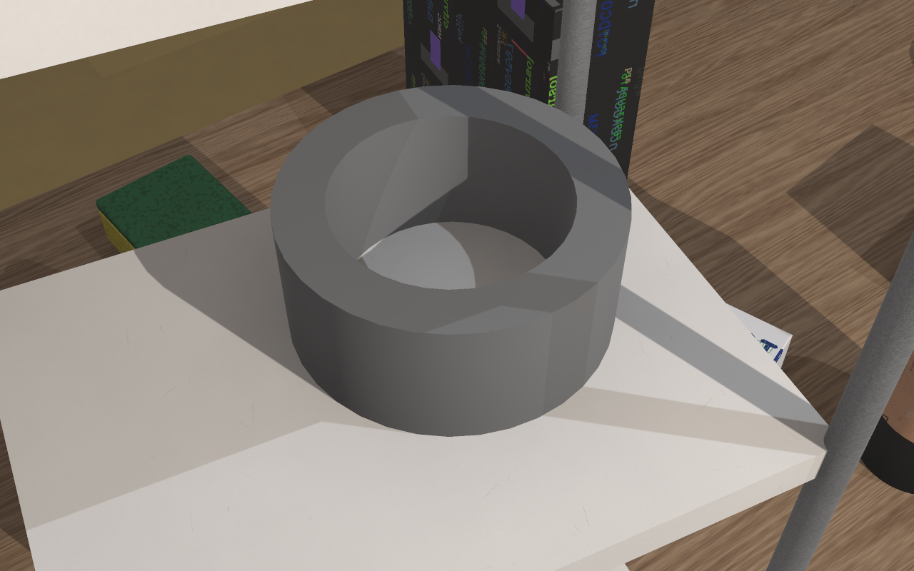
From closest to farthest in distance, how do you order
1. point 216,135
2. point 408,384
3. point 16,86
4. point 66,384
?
point 408,384 → point 66,384 → point 216,135 → point 16,86

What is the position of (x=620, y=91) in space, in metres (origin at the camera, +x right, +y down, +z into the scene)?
(0.088, -0.105, 0.598)

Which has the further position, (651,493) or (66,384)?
(66,384)

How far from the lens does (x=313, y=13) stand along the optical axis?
76.21 inches

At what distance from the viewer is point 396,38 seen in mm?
1888

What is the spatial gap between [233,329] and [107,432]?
2.05 inches

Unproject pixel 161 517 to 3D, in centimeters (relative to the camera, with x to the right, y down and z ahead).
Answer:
(-8.4, 6.6, 31.3)

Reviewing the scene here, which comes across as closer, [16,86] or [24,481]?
[24,481]

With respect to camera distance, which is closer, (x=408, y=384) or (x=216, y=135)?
(x=408, y=384)

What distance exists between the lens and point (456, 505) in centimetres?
31.6

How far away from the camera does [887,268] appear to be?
68.8 centimetres

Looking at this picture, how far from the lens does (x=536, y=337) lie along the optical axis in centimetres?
30.6

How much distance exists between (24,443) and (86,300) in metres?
0.06

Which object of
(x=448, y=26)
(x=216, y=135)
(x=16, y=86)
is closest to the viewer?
(x=448, y=26)

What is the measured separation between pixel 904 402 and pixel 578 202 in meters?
0.29

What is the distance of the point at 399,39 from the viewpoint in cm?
188.5

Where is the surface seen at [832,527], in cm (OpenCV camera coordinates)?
(19.2, 12.4, 56.5)

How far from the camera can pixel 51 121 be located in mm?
1736

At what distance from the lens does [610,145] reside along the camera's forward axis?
625 mm

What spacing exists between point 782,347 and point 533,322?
0.30 meters

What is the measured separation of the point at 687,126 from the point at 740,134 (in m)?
0.04

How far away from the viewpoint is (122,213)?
2.205ft

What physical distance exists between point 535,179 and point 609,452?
94mm
